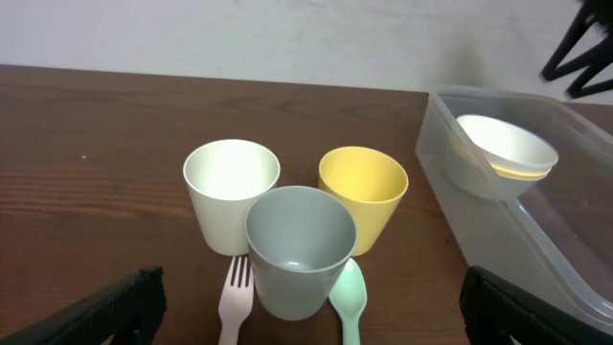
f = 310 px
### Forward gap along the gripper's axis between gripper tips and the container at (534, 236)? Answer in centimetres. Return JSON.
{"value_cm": 10.2}

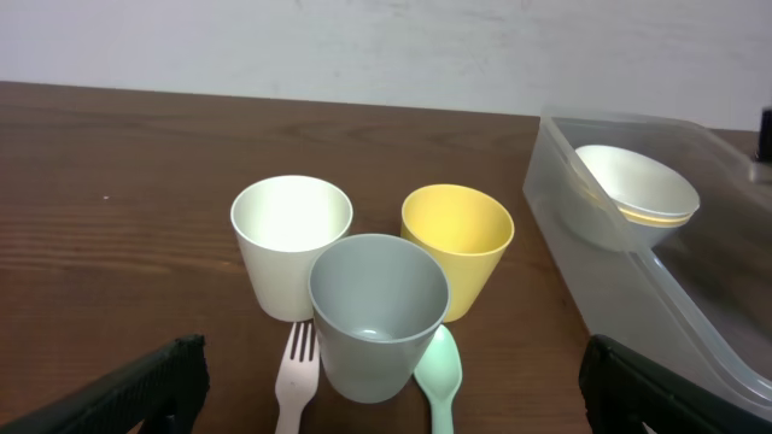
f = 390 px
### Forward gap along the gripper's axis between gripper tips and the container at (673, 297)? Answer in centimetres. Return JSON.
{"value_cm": 10.2}

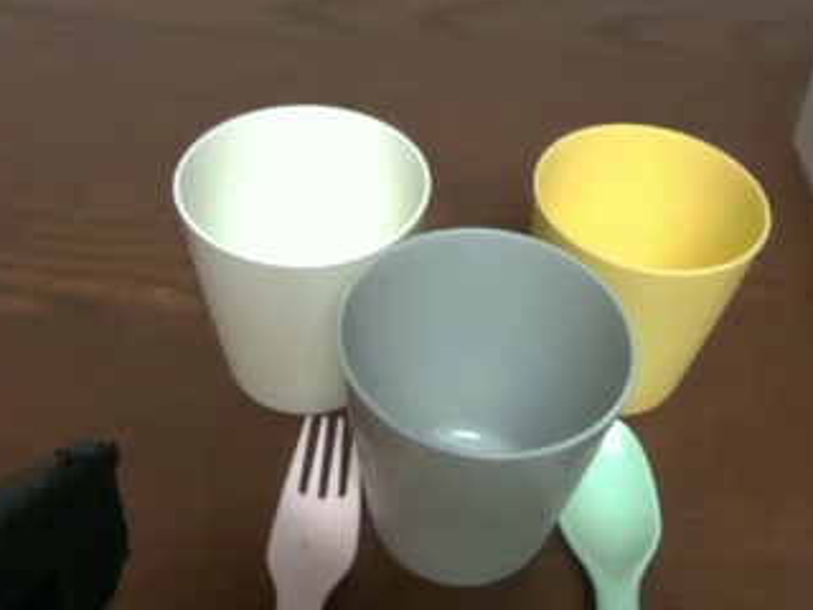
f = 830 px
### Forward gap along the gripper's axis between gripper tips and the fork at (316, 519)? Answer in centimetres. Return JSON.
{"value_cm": 11.0}

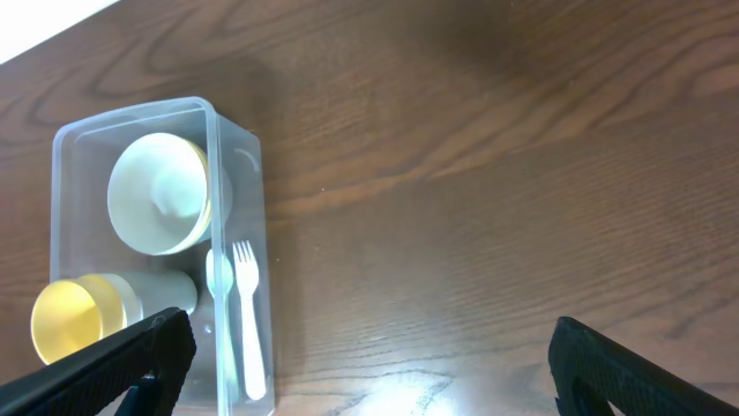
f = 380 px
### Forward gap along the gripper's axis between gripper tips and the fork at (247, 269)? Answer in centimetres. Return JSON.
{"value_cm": 22.6}

